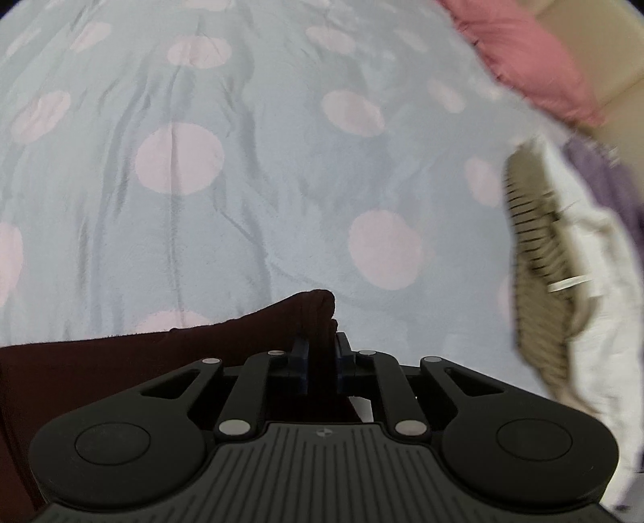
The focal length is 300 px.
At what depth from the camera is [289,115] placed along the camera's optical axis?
0.713 ft

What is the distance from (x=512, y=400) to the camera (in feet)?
0.198

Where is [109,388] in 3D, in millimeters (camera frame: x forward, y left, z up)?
(114, 107, -60)

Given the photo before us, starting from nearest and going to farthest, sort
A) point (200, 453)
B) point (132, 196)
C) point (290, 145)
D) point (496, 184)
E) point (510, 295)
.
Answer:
1. point (200, 453)
2. point (132, 196)
3. point (290, 145)
4. point (510, 295)
5. point (496, 184)

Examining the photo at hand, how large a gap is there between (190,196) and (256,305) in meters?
0.081

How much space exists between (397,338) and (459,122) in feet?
0.891

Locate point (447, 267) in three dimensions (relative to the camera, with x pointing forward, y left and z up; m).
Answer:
(0.227, -0.100, 0.001)

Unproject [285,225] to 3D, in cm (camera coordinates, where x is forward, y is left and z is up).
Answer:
(19.0, 2.4, 2.8)

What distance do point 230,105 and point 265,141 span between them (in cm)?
4.6

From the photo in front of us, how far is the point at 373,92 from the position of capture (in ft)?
0.861

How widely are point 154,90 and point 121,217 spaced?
0.116 metres

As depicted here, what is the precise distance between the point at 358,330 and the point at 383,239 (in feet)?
0.226

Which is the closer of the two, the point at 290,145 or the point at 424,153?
the point at 290,145

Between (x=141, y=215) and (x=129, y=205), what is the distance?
0.012m

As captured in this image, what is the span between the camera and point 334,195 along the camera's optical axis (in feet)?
0.687

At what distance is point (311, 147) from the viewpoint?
0.705 ft

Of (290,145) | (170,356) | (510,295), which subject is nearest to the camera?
(170,356)

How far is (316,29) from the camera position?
0.894ft

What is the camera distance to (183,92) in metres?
0.190

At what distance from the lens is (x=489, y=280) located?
24.2cm

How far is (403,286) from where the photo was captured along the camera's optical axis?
8.18 inches

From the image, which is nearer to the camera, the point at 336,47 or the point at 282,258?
the point at 282,258

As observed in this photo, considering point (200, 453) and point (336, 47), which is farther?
point (336, 47)
